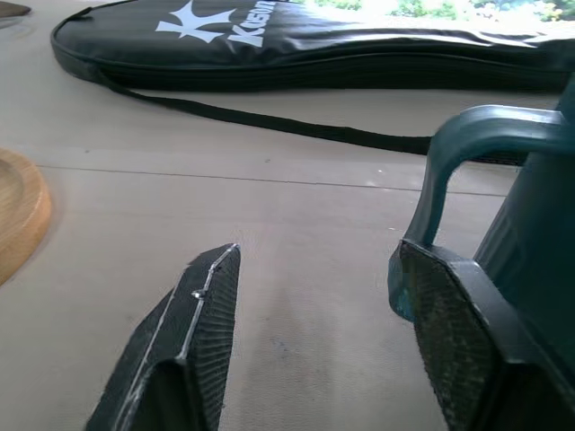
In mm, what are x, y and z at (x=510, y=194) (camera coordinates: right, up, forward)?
(64, 6, 99)

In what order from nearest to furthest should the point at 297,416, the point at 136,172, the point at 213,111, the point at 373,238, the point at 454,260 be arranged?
1. the point at 454,260
2. the point at 297,416
3. the point at 373,238
4. the point at 136,172
5. the point at 213,111

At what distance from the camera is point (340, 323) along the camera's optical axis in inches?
5.19

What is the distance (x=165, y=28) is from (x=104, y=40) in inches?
2.01

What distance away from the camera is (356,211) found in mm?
180

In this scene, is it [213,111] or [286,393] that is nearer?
[286,393]

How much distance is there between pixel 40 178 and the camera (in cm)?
17.6

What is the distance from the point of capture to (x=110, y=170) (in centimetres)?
20.3

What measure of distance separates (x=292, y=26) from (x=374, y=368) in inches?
11.20

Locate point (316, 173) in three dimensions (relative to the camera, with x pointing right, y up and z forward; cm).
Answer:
(1.9, 2.4, 20.4)

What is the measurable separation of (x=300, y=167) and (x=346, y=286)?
3.44 inches

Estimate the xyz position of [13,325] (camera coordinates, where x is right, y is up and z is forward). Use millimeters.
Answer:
(-98, -40, 128)

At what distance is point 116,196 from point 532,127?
180 mm

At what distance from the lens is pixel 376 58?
10.80 inches

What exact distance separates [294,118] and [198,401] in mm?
211

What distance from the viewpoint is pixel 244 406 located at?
109 mm

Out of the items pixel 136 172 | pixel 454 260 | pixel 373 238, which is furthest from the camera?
pixel 136 172

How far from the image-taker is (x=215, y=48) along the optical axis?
0.894ft

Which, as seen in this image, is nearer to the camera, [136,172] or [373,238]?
[373,238]

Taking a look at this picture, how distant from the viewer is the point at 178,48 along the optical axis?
0.899 feet

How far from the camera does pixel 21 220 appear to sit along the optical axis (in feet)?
0.499

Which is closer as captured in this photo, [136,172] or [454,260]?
[454,260]
